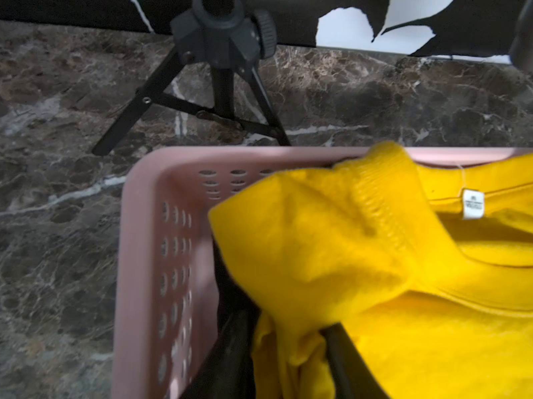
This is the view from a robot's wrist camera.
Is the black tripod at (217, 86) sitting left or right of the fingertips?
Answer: left
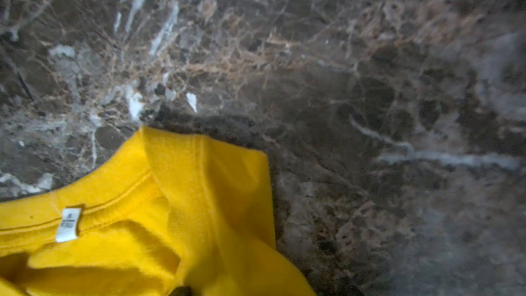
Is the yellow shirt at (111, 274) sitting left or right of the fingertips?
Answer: left
